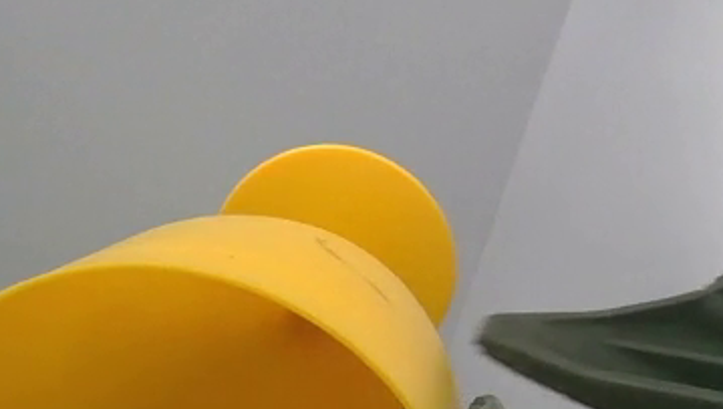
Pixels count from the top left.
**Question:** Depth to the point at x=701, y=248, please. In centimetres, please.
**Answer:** 85.0cm.

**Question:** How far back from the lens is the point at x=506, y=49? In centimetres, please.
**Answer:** The depth is 96.2cm.

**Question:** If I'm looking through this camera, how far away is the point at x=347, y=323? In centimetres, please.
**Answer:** 11.9cm, roughly.

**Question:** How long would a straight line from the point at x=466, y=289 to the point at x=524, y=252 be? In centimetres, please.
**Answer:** Around 8.8cm.

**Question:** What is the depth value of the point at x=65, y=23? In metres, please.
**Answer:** It's 0.654m away.

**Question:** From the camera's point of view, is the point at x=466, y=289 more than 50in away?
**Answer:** No

